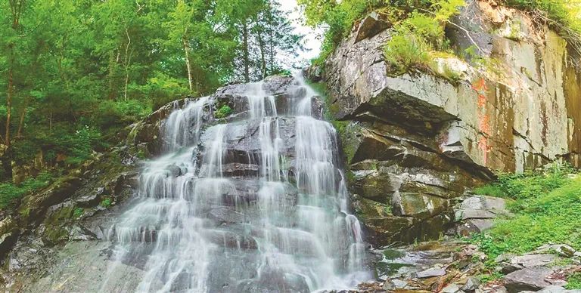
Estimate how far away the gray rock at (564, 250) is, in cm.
501.6
